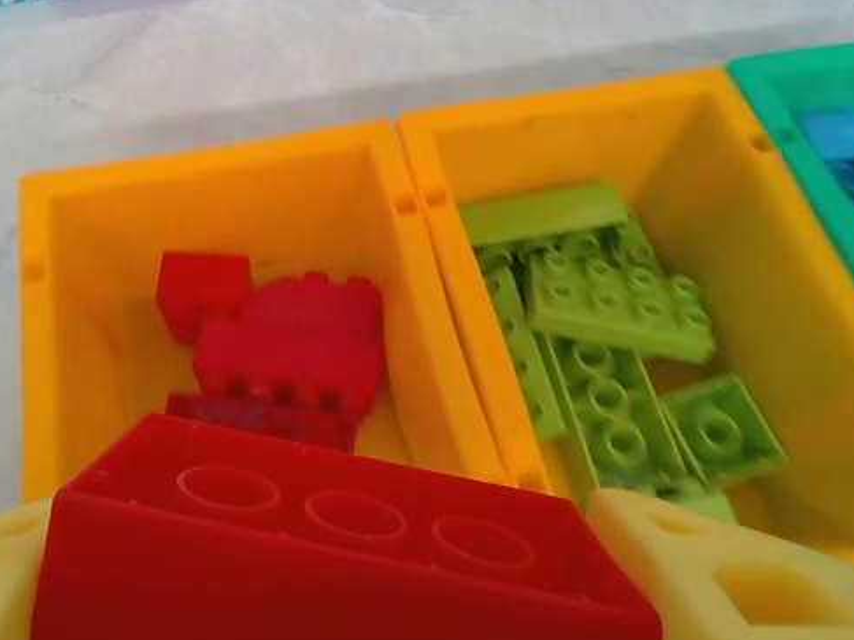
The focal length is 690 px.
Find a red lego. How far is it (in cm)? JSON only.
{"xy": [225, 561], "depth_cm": 6.0}
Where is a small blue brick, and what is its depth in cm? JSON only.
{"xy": [847, 134], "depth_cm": 24.2}
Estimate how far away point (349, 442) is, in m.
0.236
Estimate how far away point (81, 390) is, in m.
0.204
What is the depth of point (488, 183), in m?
0.252
